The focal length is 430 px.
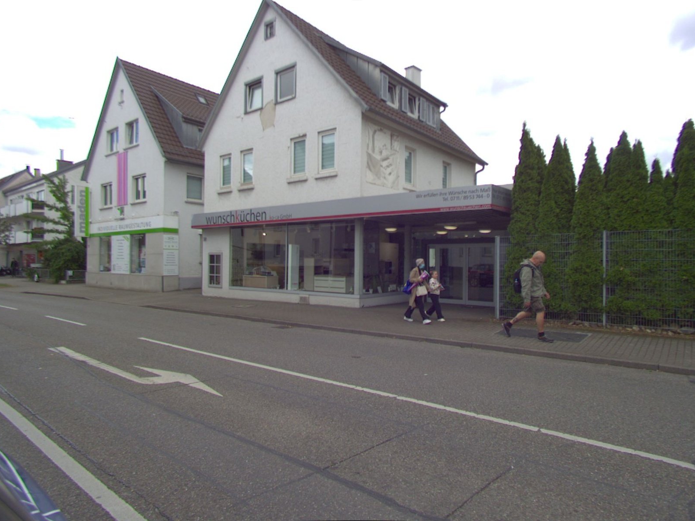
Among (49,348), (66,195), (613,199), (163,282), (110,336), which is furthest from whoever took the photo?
(66,195)

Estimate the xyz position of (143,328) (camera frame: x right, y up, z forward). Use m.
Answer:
(-4.70, -1.53, 10.12)

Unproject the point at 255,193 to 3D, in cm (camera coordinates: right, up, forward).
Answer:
(-368, 260, 1744)

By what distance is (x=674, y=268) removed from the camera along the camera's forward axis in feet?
28.6

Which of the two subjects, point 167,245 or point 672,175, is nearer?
point 672,175

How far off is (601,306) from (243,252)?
13976 millimetres

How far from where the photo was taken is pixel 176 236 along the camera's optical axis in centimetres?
2256

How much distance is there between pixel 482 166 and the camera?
67.2 ft

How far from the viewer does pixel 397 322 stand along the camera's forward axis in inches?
419

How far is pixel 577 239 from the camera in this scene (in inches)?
388

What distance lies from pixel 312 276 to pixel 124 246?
12.6 m

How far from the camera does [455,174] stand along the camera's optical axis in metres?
19.2

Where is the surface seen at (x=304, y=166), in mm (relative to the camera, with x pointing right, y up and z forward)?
(-1540, 3300, 15707)

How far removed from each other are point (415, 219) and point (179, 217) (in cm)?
1354

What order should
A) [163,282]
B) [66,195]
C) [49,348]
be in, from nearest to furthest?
[49,348]
[163,282]
[66,195]

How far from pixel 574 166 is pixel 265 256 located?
14856 millimetres

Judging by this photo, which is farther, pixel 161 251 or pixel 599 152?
pixel 161 251

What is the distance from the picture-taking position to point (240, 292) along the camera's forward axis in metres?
17.9

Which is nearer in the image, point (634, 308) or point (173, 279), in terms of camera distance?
point (634, 308)

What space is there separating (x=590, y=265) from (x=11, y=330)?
12.8 meters

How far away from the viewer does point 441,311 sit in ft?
36.7

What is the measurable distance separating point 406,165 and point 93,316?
11.3 m

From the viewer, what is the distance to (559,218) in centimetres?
1023
